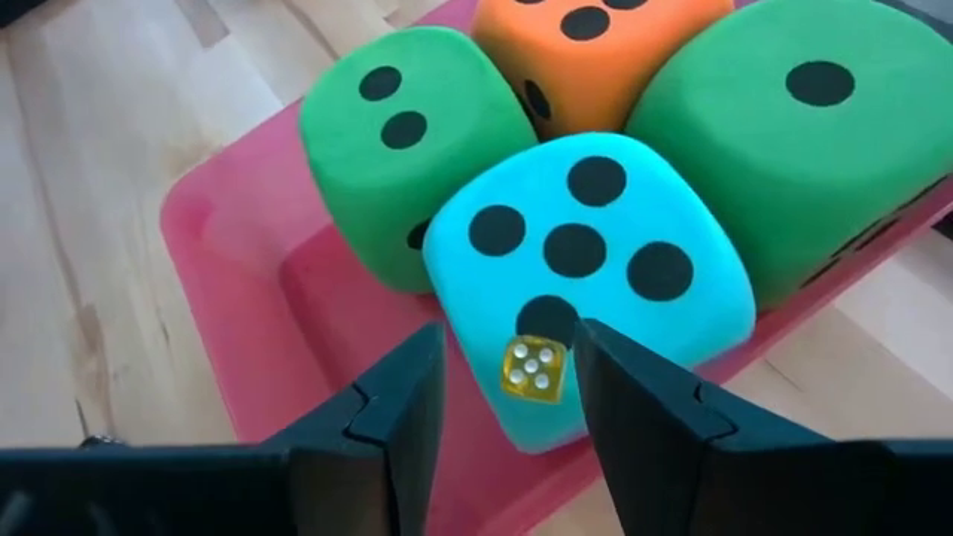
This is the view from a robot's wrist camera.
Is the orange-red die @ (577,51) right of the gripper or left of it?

right

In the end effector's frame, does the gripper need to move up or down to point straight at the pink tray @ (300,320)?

down

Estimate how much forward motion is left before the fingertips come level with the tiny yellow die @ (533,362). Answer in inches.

about 0.4 in

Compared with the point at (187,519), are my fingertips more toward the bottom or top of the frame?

top

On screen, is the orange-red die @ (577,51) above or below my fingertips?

above

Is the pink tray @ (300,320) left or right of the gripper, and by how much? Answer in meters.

0.097 m to the left

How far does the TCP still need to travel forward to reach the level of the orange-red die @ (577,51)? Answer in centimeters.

about 8.4 cm

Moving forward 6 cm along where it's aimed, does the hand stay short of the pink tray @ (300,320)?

yes

